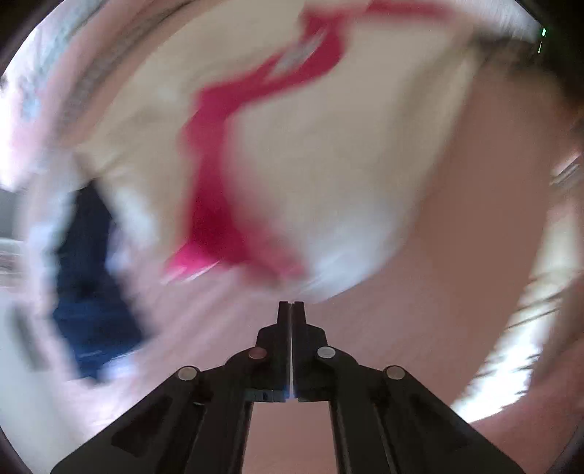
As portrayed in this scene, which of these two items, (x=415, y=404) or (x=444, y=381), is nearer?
(x=415, y=404)

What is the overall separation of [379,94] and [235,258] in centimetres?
14.0

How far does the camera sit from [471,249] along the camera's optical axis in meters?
0.110

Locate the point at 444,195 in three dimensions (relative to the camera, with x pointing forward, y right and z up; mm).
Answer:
(114, 97, 33)

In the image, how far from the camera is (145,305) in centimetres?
17.1

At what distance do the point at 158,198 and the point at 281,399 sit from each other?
0.500ft

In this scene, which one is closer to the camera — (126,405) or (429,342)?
(429,342)

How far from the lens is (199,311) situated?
155 mm

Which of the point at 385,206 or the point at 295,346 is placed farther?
the point at 385,206

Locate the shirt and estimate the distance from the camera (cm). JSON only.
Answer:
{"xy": [310, 164], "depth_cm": 12.2}

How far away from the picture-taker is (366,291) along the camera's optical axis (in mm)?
129

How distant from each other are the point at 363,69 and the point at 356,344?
0.178 m

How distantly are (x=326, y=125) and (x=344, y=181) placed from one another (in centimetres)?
3.6

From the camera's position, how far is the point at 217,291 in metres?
0.146

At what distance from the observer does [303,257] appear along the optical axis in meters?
0.129

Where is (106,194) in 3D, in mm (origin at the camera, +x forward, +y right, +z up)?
(166, -185, 55)

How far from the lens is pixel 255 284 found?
0.139 m

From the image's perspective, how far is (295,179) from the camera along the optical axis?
0.124m
